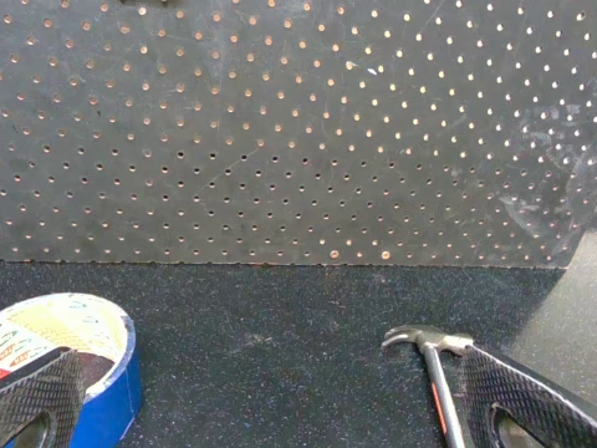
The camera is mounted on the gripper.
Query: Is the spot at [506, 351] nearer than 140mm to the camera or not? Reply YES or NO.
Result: NO
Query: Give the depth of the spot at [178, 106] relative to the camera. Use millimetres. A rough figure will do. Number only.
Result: 306
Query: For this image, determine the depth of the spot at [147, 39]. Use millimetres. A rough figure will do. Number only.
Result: 283
